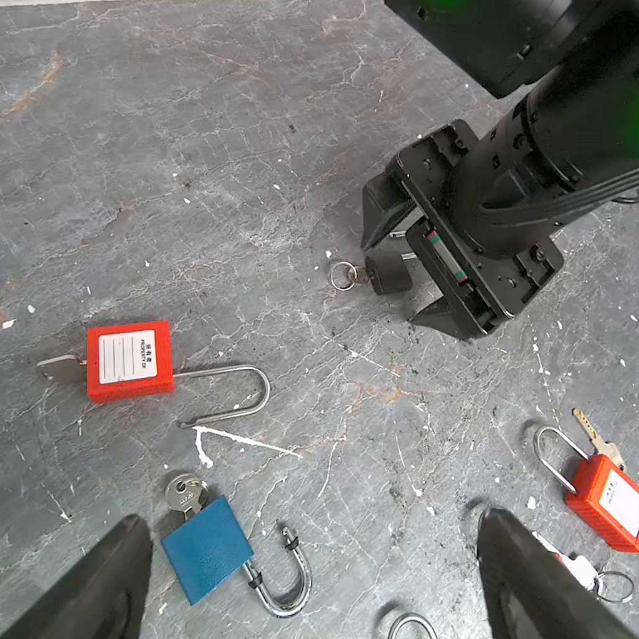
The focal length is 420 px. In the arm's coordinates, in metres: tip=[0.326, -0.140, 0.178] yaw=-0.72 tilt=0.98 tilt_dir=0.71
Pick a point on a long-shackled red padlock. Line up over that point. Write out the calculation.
Long-shackled red padlock: at (419, 620)
Going straight down, the gripper lands at: (253, 547)
Error right in the image ≈ 0.096 m
Error up in the image ≈ -0.035 m
Image right, in the arm's axes = (cos(yaw), sin(yaw)) = (cos(-0.72), sin(-0.72)) = (0.752, -0.659)
Image up, in the arm's axes = (-sin(yaw), cos(yaw)) = (0.659, 0.752)
Move = error right × image right + error up × image up = 0.096 × (0.752, -0.659) + (-0.035) × (0.659, 0.752) = (0.049, -0.090) m
Goal = tip + move = (0.326, -0.140) + (0.049, -0.090) = (0.375, -0.230) m
Distance to move = √(0.049² + (-0.090)²) = 0.102 m
Already lined up (within 0.02 m)? 0.102 ≥ 0.02, so no
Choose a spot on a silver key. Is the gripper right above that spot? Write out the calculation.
Silver key: at (187, 490)
Going straight down, the gripper lands at: (253, 547)
Error right in the image ≈ -0.039 m
Error up in the image ≈ 0.026 m
Image right, in the arm's axes = (cos(yaw), sin(yaw)) = (cos(-0.72), sin(-0.72)) = (0.752, -0.659)
Image up, in the arm's axes = (-sin(yaw), cos(yaw)) = (0.659, 0.752)
Move = error right × image right + error up × image up = -0.039 × (0.752, -0.659) + 0.026 × (0.659, 0.752) = (-0.012, 0.045) m
Goal = tip + move = (0.326, -0.140) + (-0.012, 0.045) = (0.314, -0.095) m
Distance to move = √((-0.012)² + 0.045²) = 0.047 m
Lined up (within 0.02 m)? 0.047 ≥ 0.02, so no
